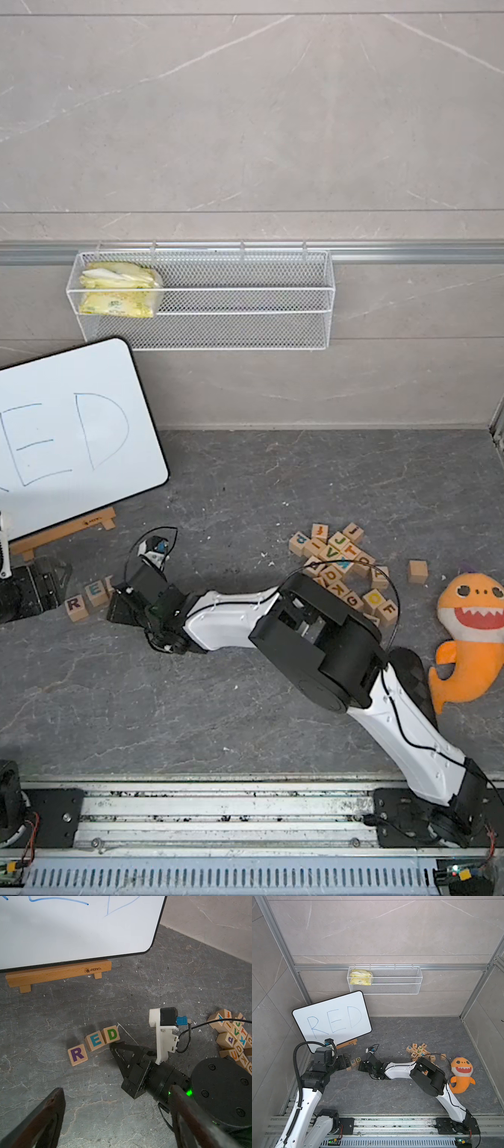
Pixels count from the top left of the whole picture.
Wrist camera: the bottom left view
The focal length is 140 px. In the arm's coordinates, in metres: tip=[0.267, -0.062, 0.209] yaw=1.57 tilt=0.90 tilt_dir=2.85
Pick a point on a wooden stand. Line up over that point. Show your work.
Wooden stand: pixel (57, 973)
Going straight down, the gripper lands at: (81, 1084)
Offset right in the picture ~ -0.067 m
Offset up in the picture ~ 0.175 m
Picture right, in the arm's axes = (cos(yaw), sin(yaw)) = (cos(1.57), sin(1.57)) = (0.001, 1.000)
Picture up, in the arm's axes = (-sin(yaw), cos(yaw)) = (-1.000, 0.001)
Move = offset right * picture right + offset up * picture up = -0.067 * (0.001, 1.000) + 0.175 * (-1.000, 0.001) = (-0.175, -0.067) m
New position = tip + move = (0.267, -0.062) + (-0.175, -0.067) = (0.092, -0.129) m
Distance to move = sqrt((-0.175)**2 + (-0.067)**2) = 0.187 m
Lined up to begin with (within 0.02 m)? 0.187 >= 0.02, so no
